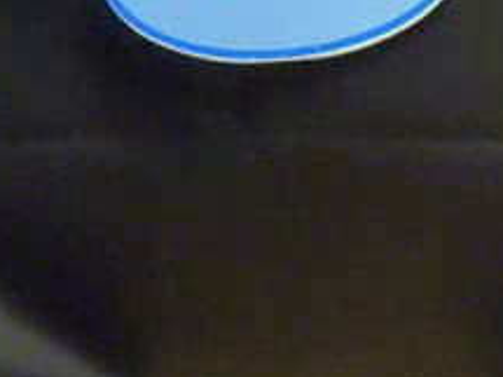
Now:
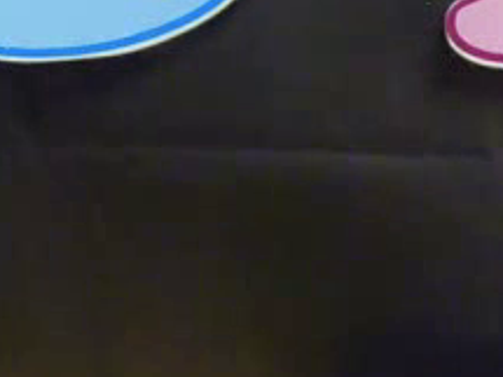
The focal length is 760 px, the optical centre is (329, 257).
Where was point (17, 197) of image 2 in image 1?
[229, 185]
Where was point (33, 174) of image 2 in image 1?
[245, 164]
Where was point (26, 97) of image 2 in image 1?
[233, 95]
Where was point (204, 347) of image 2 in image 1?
[400, 320]
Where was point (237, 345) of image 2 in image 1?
[431, 318]
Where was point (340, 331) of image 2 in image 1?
out of view
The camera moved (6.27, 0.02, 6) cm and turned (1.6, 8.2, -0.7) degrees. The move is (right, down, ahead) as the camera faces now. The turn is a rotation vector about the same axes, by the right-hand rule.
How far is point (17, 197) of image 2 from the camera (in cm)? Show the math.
In image 1: (229, 185)
Lens distortion: too large to triangulate
Depth by eye: about 51.0 cm
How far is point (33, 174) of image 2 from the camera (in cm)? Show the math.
In image 1: (245, 164)
Lens distortion: too large to triangulate
Depth by eye: about 50.2 cm
